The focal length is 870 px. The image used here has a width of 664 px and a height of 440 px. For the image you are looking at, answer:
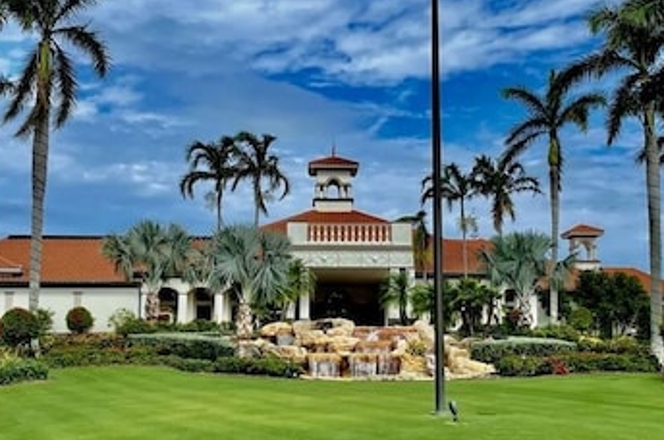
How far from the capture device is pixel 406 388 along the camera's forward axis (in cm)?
2598

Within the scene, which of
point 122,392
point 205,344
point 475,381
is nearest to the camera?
point 122,392

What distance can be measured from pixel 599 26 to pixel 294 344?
56.3ft

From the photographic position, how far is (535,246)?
5032 cm

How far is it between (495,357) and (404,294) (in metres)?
13.2

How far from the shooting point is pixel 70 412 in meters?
19.1

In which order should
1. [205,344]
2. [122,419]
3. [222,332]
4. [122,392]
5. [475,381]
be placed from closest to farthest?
[122,419], [122,392], [475,381], [205,344], [222,332]

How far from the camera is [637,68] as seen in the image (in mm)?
33398

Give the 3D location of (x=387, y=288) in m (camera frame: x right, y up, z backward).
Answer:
(3.00, -3.70, -47.57)

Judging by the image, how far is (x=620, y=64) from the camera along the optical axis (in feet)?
111

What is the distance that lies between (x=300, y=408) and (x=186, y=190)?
39.3 meters

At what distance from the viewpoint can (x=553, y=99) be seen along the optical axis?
45147mm

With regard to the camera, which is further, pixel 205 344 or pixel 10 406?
pixel 205 344

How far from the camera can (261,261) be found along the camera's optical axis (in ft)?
137

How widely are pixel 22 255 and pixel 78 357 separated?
28.6 metres

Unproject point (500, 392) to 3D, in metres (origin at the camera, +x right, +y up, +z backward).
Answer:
(4.62, -4.71, -24.09)

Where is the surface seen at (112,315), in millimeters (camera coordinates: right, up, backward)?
(-13378, -5809, -53892)

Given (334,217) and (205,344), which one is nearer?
(205,344)

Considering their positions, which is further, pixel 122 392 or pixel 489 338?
pixel 489 338

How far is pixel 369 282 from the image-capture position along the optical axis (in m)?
56.4

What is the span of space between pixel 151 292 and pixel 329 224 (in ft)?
38.4

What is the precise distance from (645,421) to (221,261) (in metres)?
26.9

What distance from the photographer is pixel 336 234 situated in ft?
155
